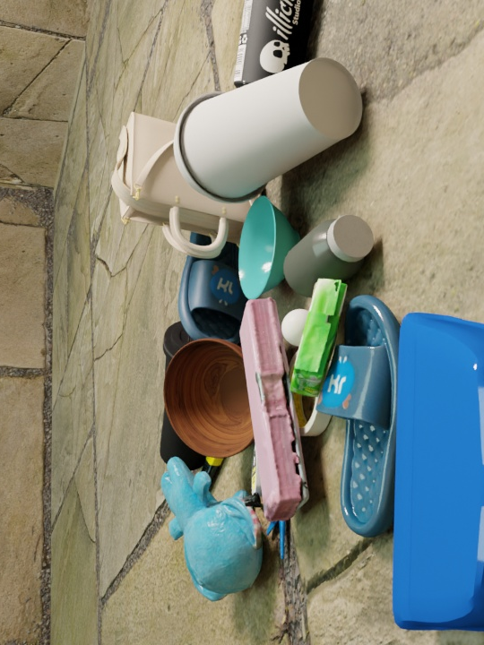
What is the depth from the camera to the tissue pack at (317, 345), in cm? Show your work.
Opposite edges: (333, 279), (303, 396)
Real size across the line of sight ≈ 11.6 cm
Size in the image = √((333 − 303)² + (396 − 279)²) = 121 px
Focal length ≈ 820 px
Depth = focal length × real size ÷ size in the image = 820 × 11.6 ÷ 121 = 78.6 cm
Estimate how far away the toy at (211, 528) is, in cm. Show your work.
Opposite edges: (176, 456), (235, 592)
Real size across the line of sight ≈ 18.0 cm
Size in the image = √((235 − 176)² + (592 − 456)²) = 148 px
Depth = focal length × real size ÷ size in the image = 820 × 18.0 ÷ 148 = 99.7 cm
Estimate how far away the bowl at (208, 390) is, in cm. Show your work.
Opposite edges: (208, 338), (208, 456)
Real size across the line of sight ≈ 14.8 cm
Size in the image = 456 − 338 = 118 px
Depth = focal length × real size ÷ size in the image = 820 × 14.8 ÷ 118 = 102.8 cm
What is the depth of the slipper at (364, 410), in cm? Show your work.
Opposite edges: (364, 294), (356, 534)
Real size across the line of sight ≈ 21.0 cm
Size in the image = √((364 − 356)² + (534 − 294)²) = 240 px
Depth = focal length × real size ÷ size in the image = 820 × 21.0 ÷ 240 = 71.8 cm
